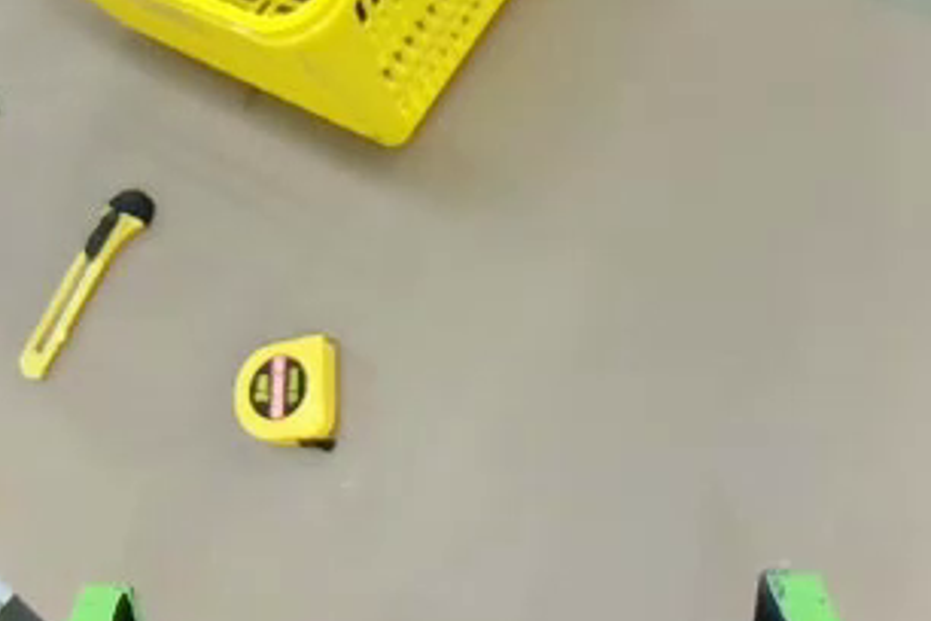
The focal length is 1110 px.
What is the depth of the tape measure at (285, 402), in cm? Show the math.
Real span: about 5.8 cm
Edges: (285, 342), (285, 442)
Span in pixels = 442 - 342 = 100 px
Distance from the camera = focal length * real span / span in pixels = 1110 * 5.8 / 100 = 64.4 cm
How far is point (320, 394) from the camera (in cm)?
61.5
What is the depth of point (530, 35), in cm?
70.3
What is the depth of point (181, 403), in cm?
66.2
